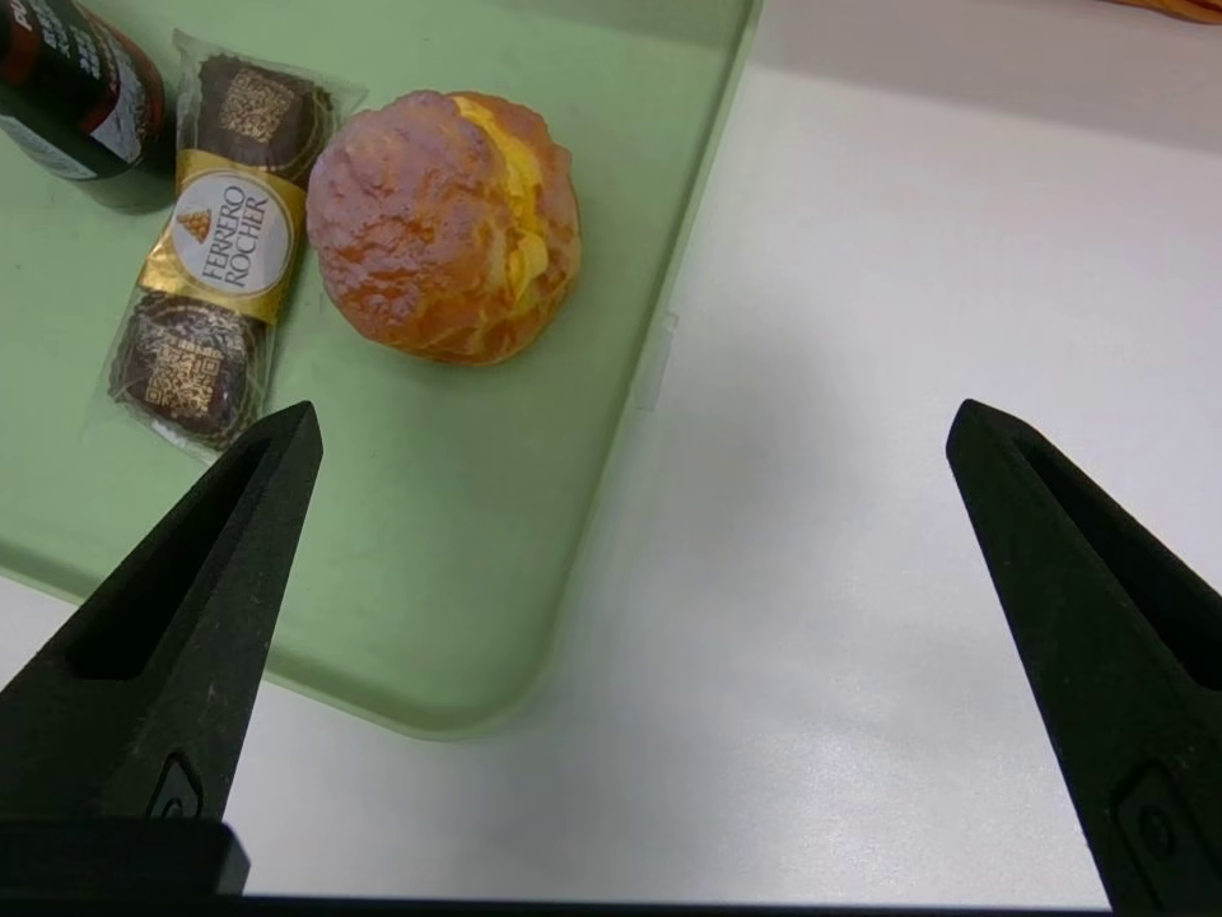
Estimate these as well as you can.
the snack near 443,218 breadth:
2.9 inches
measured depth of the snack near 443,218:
8.1 inches
